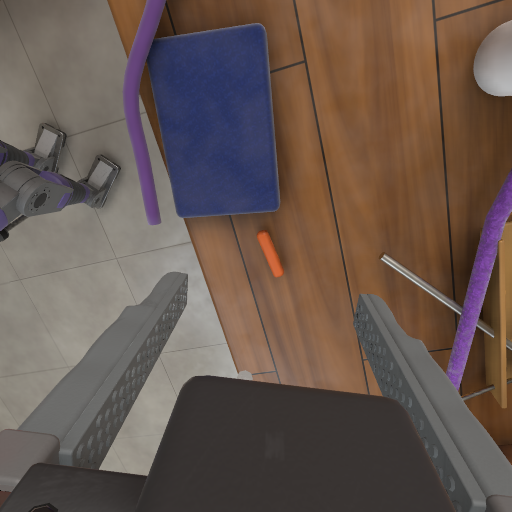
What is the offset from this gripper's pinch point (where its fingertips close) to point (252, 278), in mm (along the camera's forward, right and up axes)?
(276, -12, -8)

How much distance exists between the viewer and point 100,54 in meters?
1.06

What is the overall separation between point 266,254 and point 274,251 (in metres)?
0.01

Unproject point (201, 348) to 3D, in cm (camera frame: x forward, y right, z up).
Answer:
(143.9, -22.6, -38.3)

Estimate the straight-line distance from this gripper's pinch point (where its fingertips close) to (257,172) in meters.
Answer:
0.23

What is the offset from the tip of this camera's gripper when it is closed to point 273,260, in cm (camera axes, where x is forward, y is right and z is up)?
(24.8, 1.3, 1.5)

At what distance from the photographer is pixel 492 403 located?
472mm

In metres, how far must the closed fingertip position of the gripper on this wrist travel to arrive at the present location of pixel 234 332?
0.33

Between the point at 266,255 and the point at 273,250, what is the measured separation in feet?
0.03

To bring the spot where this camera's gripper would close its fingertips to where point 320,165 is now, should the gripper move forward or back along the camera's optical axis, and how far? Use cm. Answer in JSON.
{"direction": "forward", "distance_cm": 21.3}

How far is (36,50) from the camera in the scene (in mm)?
1074

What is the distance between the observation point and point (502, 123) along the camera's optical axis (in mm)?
344

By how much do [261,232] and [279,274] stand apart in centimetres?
5.7

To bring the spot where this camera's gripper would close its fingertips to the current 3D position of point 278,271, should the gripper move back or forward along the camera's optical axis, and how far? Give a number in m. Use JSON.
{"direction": "forward", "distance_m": 0.253}

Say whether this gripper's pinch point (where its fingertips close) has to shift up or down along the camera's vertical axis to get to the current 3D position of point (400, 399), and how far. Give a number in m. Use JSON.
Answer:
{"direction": "down", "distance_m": 0.023}

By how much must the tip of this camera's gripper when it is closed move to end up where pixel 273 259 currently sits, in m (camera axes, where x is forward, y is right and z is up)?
(0.247, 0.013, 0.016)

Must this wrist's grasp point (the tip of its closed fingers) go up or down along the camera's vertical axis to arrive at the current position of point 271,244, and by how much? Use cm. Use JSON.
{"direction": "up", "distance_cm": 3.4}

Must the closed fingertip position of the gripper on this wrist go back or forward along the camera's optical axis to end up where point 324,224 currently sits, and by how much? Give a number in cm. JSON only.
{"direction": "forward", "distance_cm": 23.8}

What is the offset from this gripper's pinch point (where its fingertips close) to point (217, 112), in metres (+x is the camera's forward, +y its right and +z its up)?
(0.181, -0.046, 0.164)

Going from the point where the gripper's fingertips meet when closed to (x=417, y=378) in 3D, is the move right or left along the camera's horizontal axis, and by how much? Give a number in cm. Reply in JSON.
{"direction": "right", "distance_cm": 4.1}
